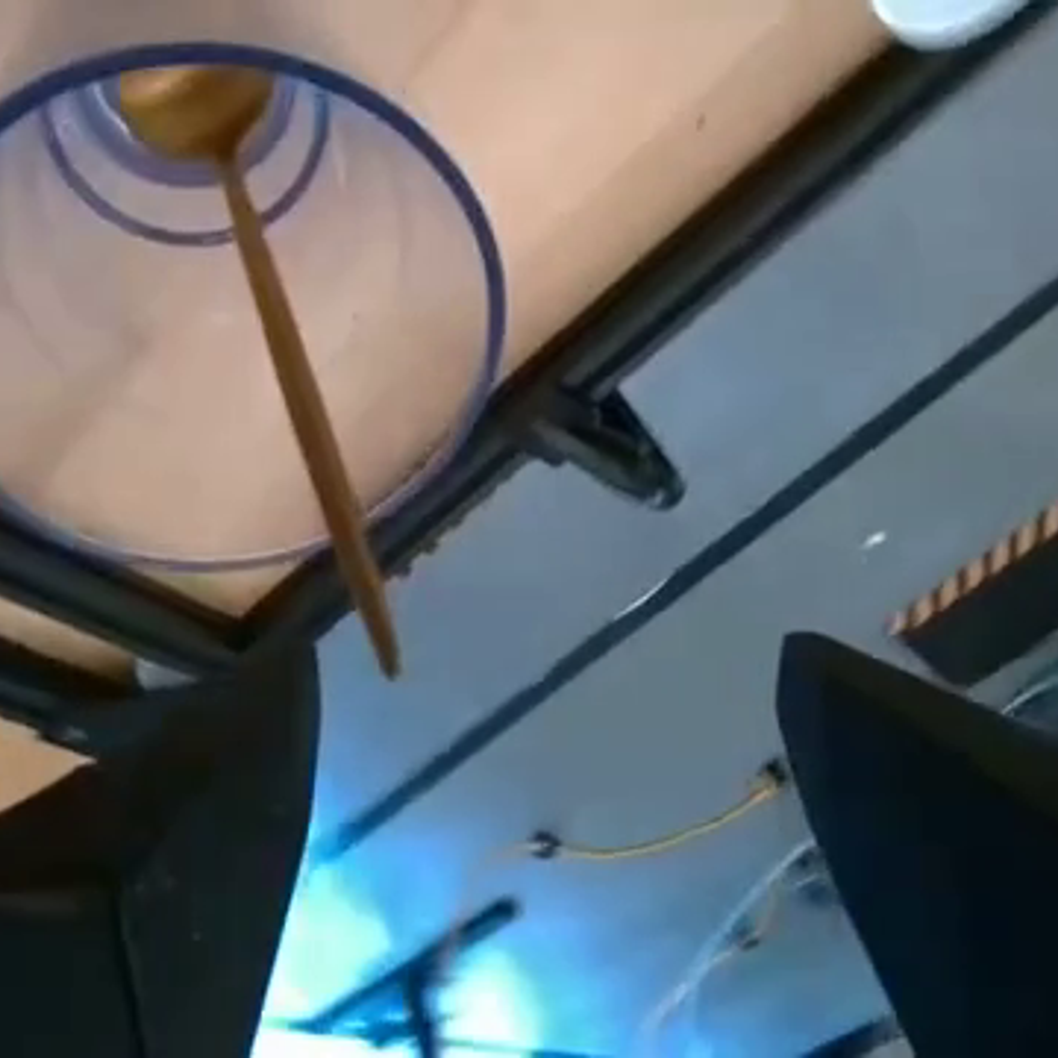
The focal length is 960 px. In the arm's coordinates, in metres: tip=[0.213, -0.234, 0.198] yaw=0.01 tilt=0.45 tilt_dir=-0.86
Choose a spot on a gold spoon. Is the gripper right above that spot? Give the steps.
Gold spoon: pixel (192, 107)
Where the gripper would land: (276, 157)
Gap right in the image ≈ -0.019 m
Gap up in the image ≈ 0.015 m
Image right, in the arm's axes = (cos(yaw), sin(yaw)) = (cos(0.01), sin(0.01)) = (1.000, 0.010)
Image up, in the arm's axes = (-sin(yaw), cos(yaw)) = (-0.010, 1.000)
Move = gap right · image right + gap up · image up = -0.019 · (1.000, 0.010) + 0.015 · (-0.010, 1.000) = (-0.019, 0.015) m
Target = tip + move = (0.213, -0.234) + (-0.019, 0.015) = (0.194, -0.219) m
Distance to move = √((-0.019)² + 0.015²) = 0.024 m
Lined up (within 0.02 m)? 0.024 ≥ 0.02, so no
